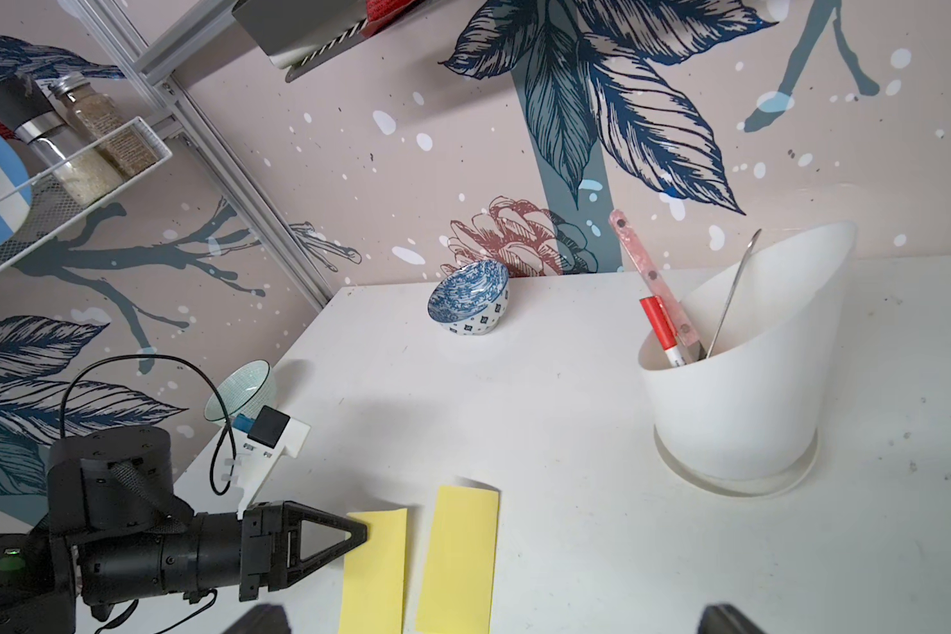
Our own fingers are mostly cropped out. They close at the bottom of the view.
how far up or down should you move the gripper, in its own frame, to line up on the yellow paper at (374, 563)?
Down: 23.9 cm

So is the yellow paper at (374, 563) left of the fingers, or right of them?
Left

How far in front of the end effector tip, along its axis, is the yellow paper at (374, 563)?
22.8 cm

